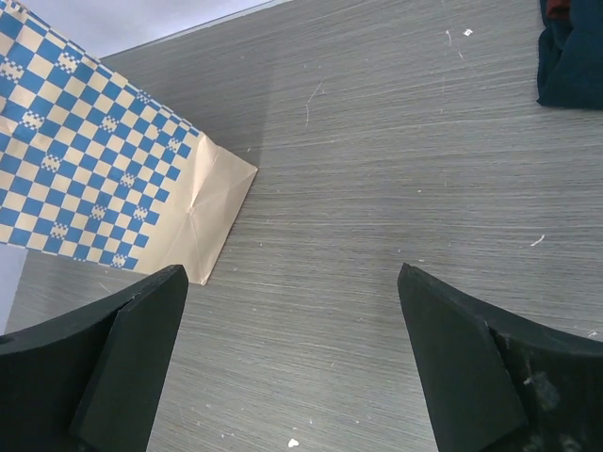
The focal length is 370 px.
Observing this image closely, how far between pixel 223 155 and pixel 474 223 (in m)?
0.248

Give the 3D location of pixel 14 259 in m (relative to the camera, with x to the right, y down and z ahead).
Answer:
(-0.514, 0.053, 0.667)

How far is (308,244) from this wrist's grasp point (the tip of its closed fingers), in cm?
23.3

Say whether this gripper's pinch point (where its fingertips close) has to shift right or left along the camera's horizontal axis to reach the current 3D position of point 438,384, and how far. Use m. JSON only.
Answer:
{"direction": "right", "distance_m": 0.045}

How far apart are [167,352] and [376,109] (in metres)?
0.327

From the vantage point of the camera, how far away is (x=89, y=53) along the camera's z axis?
0.717 m

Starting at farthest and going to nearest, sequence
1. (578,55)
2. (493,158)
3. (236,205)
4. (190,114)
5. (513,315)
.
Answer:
(190,114) → (236,205) → (493,158) → (578,55) → (513,315)

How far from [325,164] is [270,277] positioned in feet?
0.438

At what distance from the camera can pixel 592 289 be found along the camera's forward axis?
259 mm

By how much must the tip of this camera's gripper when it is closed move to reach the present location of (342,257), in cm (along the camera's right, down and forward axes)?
(4.7, 0.9, 21.0)

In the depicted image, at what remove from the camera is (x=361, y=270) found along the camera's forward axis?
347 millimetres

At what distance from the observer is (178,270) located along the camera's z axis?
0.469ft

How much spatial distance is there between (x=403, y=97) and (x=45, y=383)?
374 mm

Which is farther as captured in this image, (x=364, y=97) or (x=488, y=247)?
(x=364, y=97)

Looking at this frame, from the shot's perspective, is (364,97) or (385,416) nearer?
(385,416)

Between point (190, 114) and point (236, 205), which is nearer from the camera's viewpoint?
point (236, 205)

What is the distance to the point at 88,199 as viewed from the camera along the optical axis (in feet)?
0.978

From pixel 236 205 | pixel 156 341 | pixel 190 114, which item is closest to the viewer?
pixel 156 341

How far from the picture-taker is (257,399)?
0.367m

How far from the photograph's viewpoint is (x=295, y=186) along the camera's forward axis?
0.406 m

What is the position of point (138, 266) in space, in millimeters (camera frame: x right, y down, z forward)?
(-150, 35, 351)

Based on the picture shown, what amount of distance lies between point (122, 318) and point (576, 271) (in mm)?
301

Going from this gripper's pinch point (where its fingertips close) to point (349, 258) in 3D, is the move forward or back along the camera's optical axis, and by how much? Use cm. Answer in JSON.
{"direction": "forward", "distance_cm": 20.6}

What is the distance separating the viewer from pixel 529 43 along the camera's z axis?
321mm

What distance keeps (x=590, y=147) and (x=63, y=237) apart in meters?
0.415

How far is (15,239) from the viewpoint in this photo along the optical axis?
265 mm

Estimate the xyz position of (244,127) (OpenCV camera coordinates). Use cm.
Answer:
(-6.5, -12.9, 46.6)
